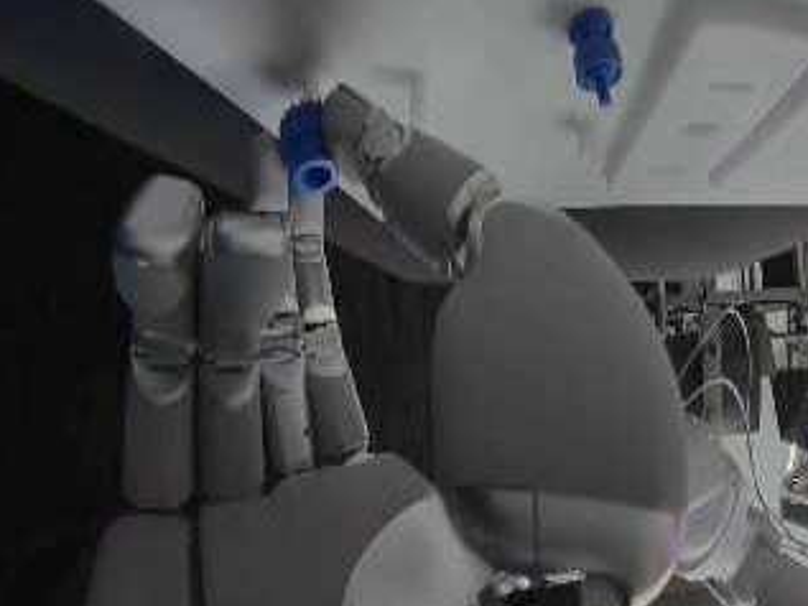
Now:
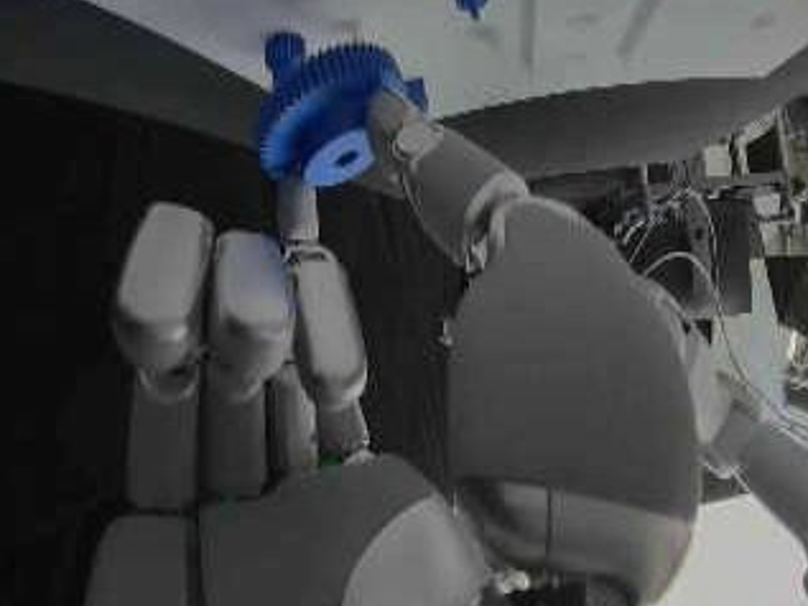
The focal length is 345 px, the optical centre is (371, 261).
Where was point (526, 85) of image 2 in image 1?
[597, 195]
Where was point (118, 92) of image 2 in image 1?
[104, 107]
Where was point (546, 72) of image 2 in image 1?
[626, 184]
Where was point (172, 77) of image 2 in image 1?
[169, 103]
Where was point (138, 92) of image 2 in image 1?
[129, 113]
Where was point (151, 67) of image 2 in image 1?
[143, 83]
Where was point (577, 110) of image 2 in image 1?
[632, 225]
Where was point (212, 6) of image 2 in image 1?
[225, 8]
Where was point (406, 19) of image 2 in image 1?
[488, 87]
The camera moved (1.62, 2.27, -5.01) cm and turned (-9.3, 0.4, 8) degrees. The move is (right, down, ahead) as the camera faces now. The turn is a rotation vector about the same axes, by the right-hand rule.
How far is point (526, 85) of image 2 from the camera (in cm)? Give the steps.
In image 1: (597, 195)
Lens distortion: too large to triangulate
Depth ~ 23.6 cm
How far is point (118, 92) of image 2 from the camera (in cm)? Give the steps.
In image 1: (104, 107)
Lens distortion: too large to triangulate
Depth ~ 17.9 cm
